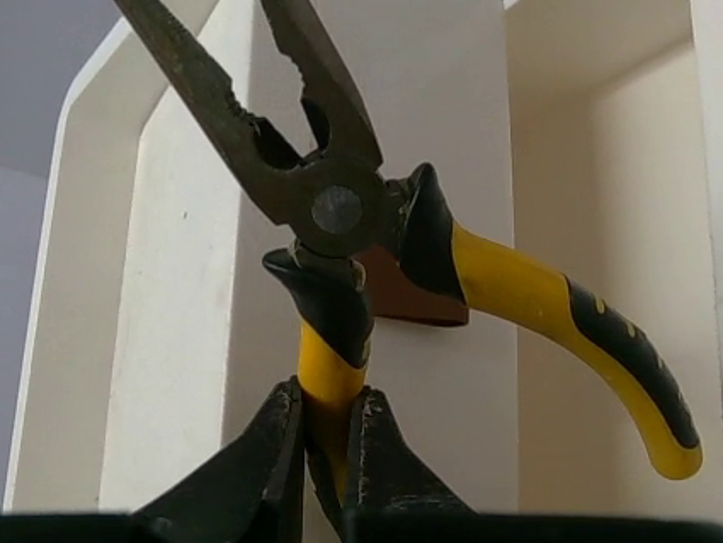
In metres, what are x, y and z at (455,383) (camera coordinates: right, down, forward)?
(0.028, 0.033, 0.196)

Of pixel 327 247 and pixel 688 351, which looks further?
pixel 688 351

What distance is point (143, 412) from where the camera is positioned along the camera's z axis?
24.8 cm

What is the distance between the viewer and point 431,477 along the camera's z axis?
91 mm

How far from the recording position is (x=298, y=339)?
0.174 meters

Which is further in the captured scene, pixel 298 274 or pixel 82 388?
pixel 82 388

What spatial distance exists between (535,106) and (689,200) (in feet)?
0.298

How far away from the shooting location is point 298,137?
0.189 meters

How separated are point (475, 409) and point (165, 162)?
0.169 metres

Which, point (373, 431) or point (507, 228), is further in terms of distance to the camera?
point (507, 228)

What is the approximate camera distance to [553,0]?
9.73 inches

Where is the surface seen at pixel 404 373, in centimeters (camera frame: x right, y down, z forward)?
(1.2, 2.9, 18.7)

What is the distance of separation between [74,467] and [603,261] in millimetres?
251

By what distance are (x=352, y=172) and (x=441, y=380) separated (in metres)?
0.095

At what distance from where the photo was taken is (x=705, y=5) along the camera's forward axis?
0.583 feet

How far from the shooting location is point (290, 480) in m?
0.089

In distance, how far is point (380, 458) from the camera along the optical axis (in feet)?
0.320

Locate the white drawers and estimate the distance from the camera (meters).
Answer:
[601,254], 0.275 meters
